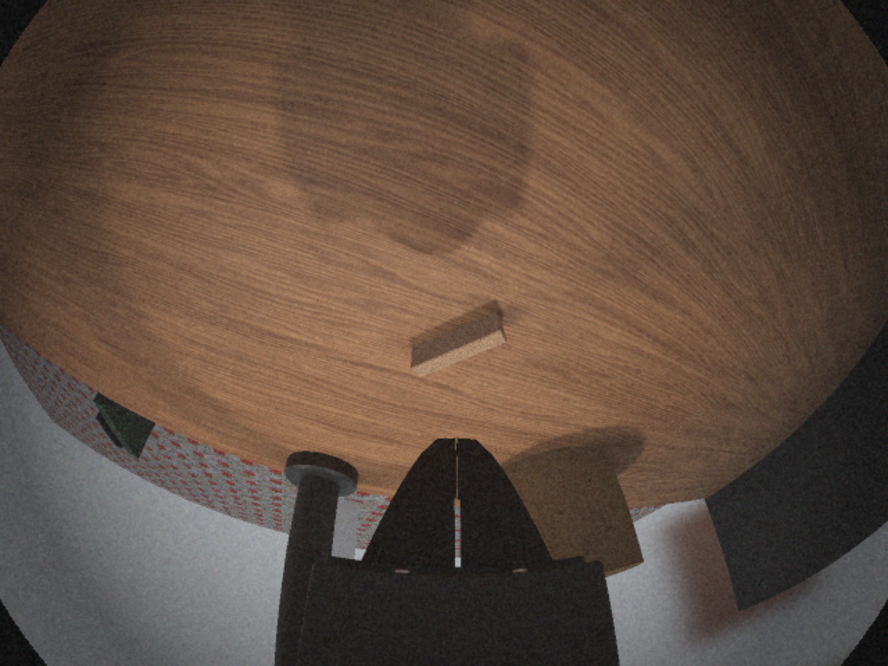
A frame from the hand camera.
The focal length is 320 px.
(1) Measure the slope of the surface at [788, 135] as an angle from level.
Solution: About 0°.
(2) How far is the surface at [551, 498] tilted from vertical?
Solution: About 2°.
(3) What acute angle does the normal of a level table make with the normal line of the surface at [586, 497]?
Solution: About 88°.
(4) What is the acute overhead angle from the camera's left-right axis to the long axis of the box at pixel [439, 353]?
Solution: About 29°.
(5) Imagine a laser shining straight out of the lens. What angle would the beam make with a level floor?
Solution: About 50°.
